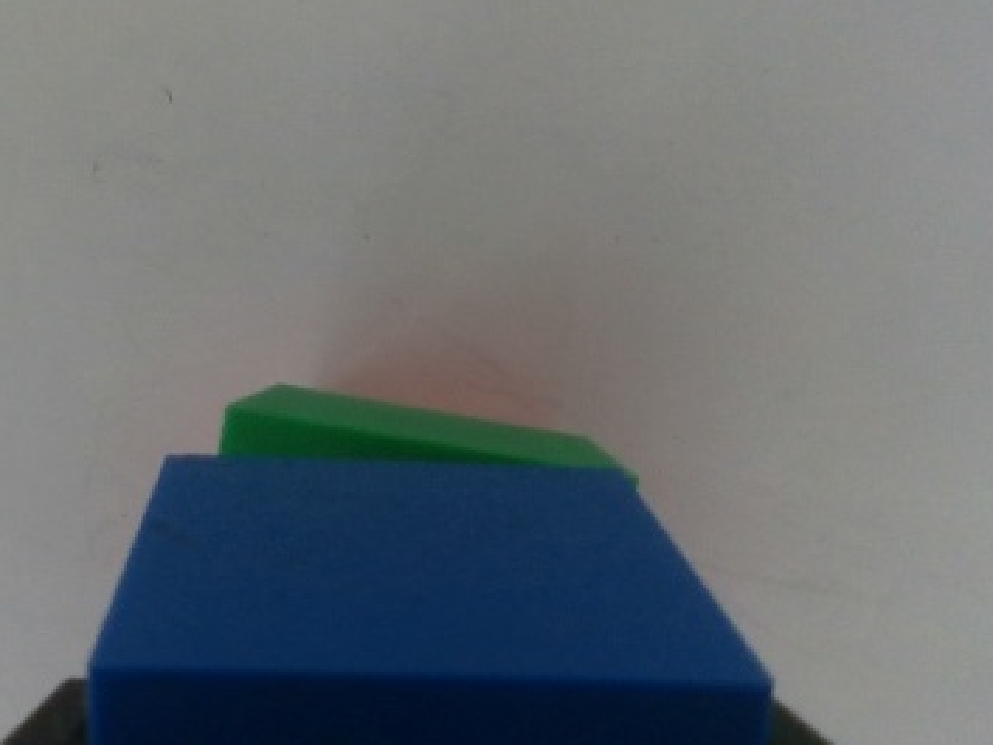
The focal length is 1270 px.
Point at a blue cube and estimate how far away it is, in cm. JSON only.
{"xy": [428, 684], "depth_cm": 9.9}
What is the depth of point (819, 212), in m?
0.237
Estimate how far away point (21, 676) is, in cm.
25.0
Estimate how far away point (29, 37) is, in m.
0.242
